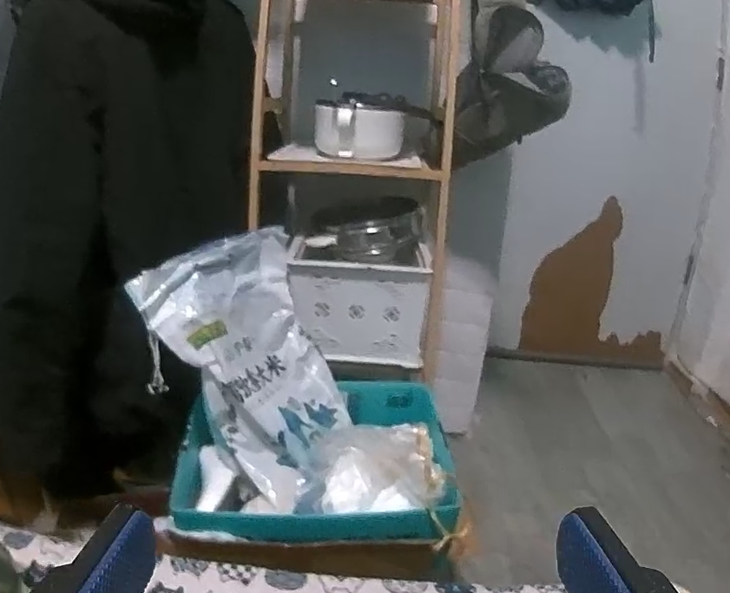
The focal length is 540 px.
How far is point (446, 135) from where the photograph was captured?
76.6 cm

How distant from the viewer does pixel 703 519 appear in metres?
1.02

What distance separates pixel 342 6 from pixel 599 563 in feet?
3.56

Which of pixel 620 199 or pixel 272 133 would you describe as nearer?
pixel 272 133

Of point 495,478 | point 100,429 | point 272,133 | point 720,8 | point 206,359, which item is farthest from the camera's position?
point 720,8

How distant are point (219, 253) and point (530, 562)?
2.688 feet

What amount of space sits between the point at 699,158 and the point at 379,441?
1528 millimetres

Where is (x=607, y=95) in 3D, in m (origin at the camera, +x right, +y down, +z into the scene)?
(0.724, -0.629, 1.430)

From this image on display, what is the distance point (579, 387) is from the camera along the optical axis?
159.4 centimetres

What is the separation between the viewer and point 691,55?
135.7cm

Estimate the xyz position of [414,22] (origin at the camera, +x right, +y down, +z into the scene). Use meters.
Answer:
(0.098, -0.551, 0.971)

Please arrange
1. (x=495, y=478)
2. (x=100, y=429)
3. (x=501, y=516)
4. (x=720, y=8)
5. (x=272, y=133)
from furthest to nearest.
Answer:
(x=720, y=8) > (x=495, y=478) > (x=501, y=516) > (x=272, y=133) > (x=100, y=429)

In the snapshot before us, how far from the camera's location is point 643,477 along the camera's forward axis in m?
1.18

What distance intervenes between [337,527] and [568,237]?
131.3cm

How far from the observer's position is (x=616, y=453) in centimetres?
127.6

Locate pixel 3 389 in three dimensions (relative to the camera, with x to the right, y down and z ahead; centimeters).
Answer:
(-48.5, 10.9, 59.2)

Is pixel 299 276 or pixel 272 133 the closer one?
pixel 299 276

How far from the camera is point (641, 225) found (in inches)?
62.00

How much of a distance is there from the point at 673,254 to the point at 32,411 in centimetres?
181.5

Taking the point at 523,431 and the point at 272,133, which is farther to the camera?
the point at 523,431

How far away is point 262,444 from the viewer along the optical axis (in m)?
0.65

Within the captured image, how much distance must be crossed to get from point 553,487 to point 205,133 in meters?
1.05

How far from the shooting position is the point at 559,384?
1599 mm
